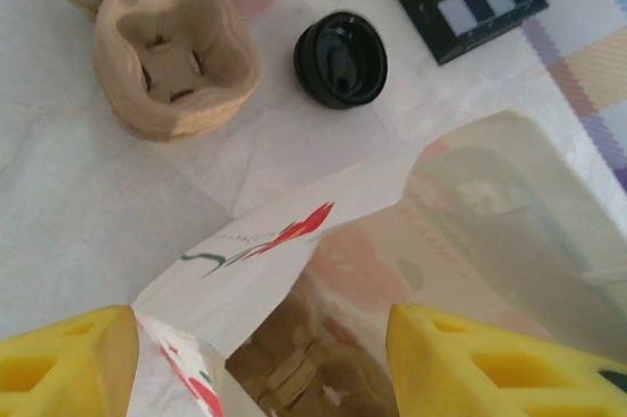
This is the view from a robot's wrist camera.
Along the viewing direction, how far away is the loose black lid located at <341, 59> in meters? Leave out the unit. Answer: 0.429
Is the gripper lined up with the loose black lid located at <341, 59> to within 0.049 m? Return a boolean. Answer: False
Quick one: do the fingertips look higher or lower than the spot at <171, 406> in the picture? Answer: Higher
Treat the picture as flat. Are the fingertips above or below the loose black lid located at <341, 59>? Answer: Below
